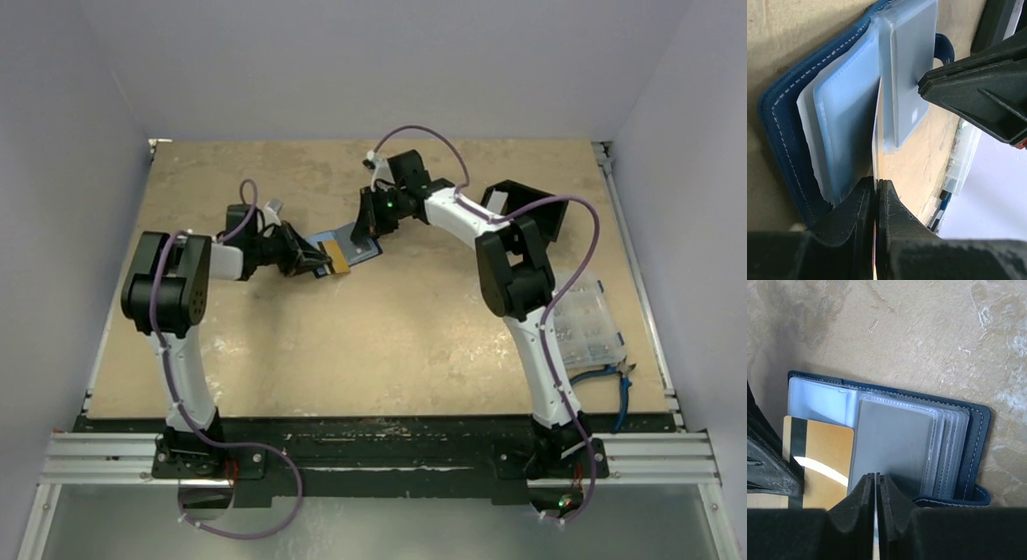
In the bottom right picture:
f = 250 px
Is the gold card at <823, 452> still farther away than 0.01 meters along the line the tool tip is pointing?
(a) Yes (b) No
a
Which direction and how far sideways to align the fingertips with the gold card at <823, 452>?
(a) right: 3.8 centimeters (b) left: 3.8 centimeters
b
